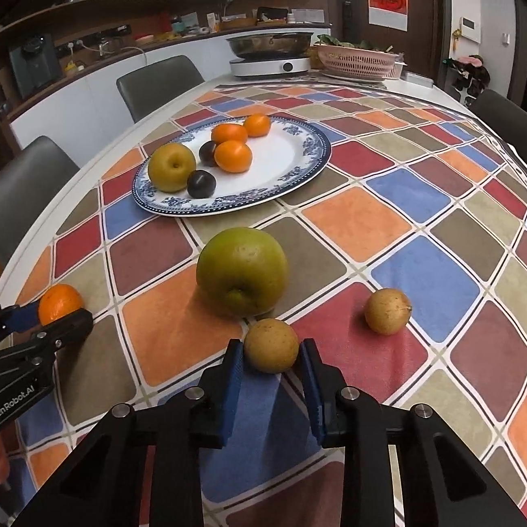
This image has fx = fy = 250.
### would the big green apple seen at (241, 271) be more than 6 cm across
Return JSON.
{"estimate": false}

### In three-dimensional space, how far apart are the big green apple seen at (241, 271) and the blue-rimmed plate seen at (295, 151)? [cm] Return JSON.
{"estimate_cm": 18.7}

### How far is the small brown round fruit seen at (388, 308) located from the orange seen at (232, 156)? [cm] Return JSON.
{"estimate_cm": 18.4}

